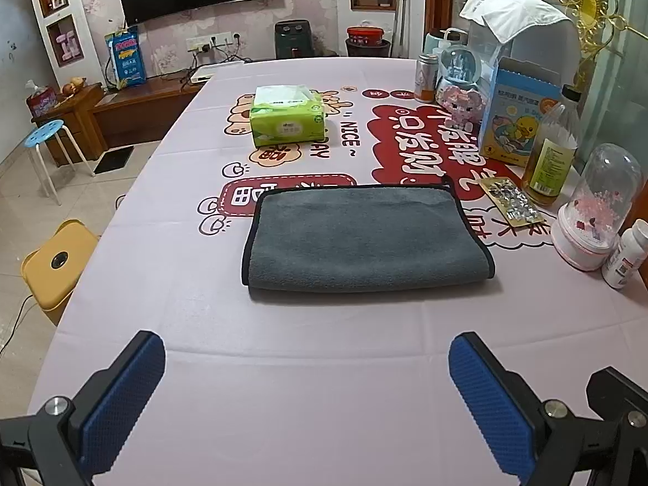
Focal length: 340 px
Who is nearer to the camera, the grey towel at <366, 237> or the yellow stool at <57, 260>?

The grey towel is closer to the camera.

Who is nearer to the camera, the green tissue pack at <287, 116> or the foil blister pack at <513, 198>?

The foil blister pack is closer to the camera.

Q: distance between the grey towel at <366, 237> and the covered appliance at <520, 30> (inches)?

Roughly 20.9 in in a straight line.

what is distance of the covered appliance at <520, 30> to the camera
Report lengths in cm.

About 46.8 cm from the camera.

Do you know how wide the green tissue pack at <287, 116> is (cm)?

Looks like 13.3 cm.

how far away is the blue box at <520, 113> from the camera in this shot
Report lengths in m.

Maybe 0.467 m.

